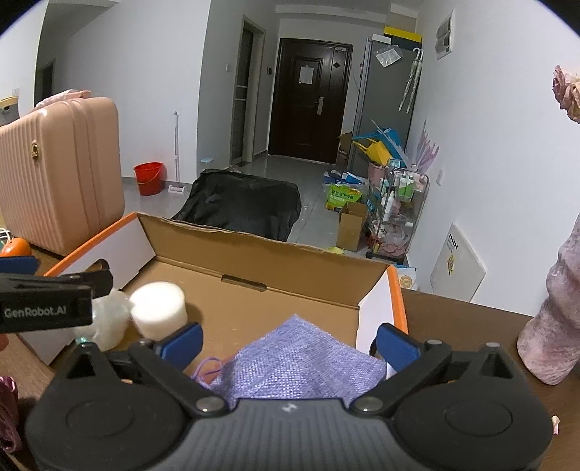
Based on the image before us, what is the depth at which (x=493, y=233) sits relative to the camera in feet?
2.461

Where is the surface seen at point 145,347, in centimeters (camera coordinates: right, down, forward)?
(-5.1, 3.0, 8.2)

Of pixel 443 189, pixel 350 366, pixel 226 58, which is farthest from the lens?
pixel 226 58

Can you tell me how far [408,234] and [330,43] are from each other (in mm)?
3601

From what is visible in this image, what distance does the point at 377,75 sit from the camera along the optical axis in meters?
2.050

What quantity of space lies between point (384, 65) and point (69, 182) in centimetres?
274.2

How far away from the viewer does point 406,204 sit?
1.647 meters

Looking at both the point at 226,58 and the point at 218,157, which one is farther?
the point at 218,157

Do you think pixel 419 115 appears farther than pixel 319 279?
Yes

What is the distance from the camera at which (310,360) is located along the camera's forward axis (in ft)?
0.562

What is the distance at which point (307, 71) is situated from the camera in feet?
11.735

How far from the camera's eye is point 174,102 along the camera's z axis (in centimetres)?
213.0

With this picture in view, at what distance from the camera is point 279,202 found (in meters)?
1.026

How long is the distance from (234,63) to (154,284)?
3.245 metres

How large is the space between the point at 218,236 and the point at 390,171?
1.738 metres

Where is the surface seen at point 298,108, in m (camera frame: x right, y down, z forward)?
(0.125, -2.541, 3.964)

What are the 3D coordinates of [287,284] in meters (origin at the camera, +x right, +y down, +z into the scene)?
(-0.004, 0.027, 0.317)

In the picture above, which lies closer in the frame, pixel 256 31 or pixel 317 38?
pixel 256 31

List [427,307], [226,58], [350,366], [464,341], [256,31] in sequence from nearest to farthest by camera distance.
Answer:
[350,366] < [464,341] < [427,307] < [226,58] < [256,31]

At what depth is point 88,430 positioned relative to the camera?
0.118ft

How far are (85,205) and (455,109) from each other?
168.2cm

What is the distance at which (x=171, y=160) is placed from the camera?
2.469m

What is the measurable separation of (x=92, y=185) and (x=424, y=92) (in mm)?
2444
